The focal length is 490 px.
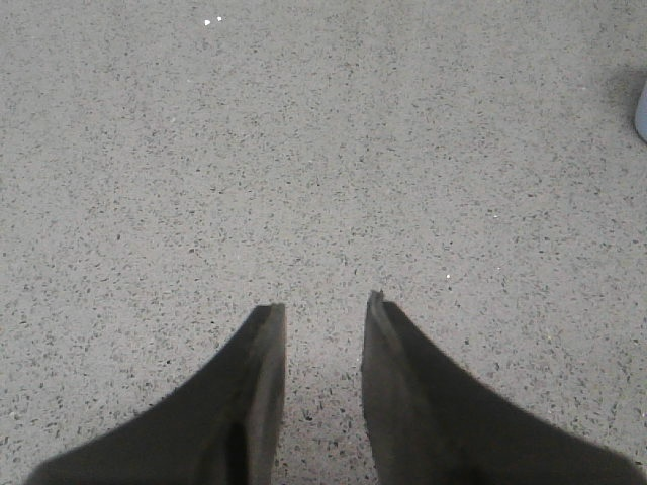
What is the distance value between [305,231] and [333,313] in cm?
5.9

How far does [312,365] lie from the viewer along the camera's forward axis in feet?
0.894

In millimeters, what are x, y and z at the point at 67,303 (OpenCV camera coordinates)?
(-150, 49, 292)

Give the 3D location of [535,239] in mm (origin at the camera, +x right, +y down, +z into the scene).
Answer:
(134, 13, 317)

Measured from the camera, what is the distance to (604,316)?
0.947ft

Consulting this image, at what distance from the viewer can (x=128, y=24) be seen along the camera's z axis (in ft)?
1.435

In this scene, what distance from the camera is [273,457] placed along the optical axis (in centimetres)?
10.4

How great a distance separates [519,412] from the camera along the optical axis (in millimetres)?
73

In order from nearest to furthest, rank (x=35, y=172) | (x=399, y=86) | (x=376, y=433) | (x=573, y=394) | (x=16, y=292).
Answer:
(x=376, y=433) → (x=573, y=394) → (x=16, y=292) → (x=35, y=172) → (x=399, y=86)

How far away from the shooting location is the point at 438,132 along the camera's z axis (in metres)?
0.368

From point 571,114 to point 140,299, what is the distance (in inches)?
13.10

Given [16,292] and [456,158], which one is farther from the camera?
[456,158]

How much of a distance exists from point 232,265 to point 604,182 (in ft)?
0.842

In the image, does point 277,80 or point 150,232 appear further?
point 277,80

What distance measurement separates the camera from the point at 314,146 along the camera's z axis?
1.183ft

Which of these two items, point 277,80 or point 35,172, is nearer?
point 35,172

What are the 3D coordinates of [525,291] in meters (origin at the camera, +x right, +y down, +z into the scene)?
(0.120, 0.043, 0.297)

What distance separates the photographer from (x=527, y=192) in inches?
13.28

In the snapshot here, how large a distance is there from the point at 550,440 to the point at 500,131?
33.2 centimetres

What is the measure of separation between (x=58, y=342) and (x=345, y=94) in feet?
0.853

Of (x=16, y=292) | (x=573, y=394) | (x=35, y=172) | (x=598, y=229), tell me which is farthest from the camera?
(x=35, y=172)

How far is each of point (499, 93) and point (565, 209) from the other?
11.3 centimetres

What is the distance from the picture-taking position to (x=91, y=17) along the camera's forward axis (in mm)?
443
